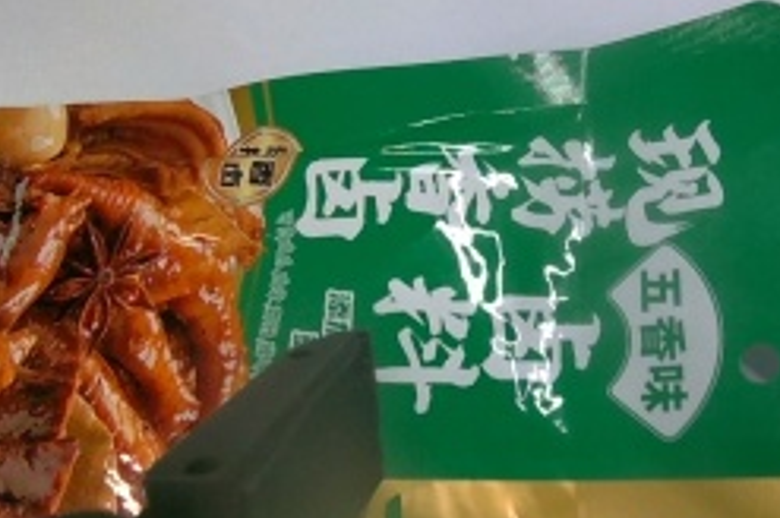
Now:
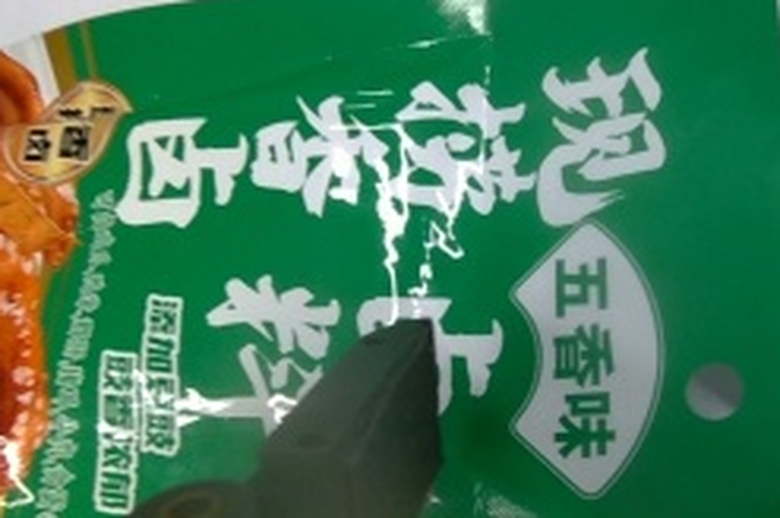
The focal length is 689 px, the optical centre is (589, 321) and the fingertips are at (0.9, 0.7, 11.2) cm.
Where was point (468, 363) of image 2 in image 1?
[574, 345]
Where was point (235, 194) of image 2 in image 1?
[392, 216]
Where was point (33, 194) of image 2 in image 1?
[228, 211]
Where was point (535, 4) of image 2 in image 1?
[622, 83]
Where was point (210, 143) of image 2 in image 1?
[372, 177]
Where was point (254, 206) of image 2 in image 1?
[407, 225]
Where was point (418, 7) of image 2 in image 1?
[530, 82]
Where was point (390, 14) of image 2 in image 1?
[508, 85]
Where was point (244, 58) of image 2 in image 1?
[395, 114]
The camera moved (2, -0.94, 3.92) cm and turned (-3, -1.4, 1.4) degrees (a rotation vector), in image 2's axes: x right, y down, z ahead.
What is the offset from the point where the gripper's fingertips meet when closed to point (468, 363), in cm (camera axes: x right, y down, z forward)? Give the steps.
In image 1: (574, 345)
Lens distortion: small
Corrected for the turn = (574, 345) rotated by (3, 1.4, -1.4) degrees = (591, 309)
Shift in x = 591 − 468 = 123 px
Pixels from centre = 591 − 589 = 2 px
Depth = (focal length × move right − pixels from centre × move ahead) ÷ shift = (689 × 2 − 2 × 3.92) ÷ 123 = (1378 − 7.84) ÷ 123 = 1370.16 ÷ 123 = 11.1 cm
Right of the camera = (x − centre x) × depth ÷ focal length = (468 − 589) × 11.1 ÷ 689 = -1.9 cm
Down from the camera = (y − centre y) × depth ÷ focal length = (363 − 321) × 11.1 ÷ 689 = 0.7 cm
Offset = (right, down, depth) − fingertips = (-1.9, 0.7, 11.1) − (0.9, 0.7, 11.2) = (-2.8, 0.0, -0.1) cm
Between the fingers? maybe
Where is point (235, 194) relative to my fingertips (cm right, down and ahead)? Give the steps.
In image 1: (392, 216)
Lens distortion: small
Corrected for the turn = (392, 216) rotated by (3, 1.4, -1.4) degrees = (405, 184)
Shift in x = 405 − 235 = 170 px
Pixels from centre = 405 − 589 = -184 px
Depth = (focal length × move right − pixels from centre × move ahead) ÷ shift = (689 × 2 − (-184) × 3.92) ÷ 170 = (1378 − (-721.28)) ÷ 170 = 2099.28 ÷ 170 = 12.3 cm
Right of the camera = (x − centre x) × depth ÷ focal length = (235 − 589) × 12.3 ÷ 689 = -6.3 cm
Down from the camera = (y − centre y) × depth ÷ focal length = (194 − 321) × 12.3 ÷ 689 = -2.3 cm
Offset = (right, down, depth) − fingertips = (-6.3, -2.3, 12.3) − (0.9, 0.7, 11.2) = (-7.2, -3.0, 1.1) cm
Between the fingers? no
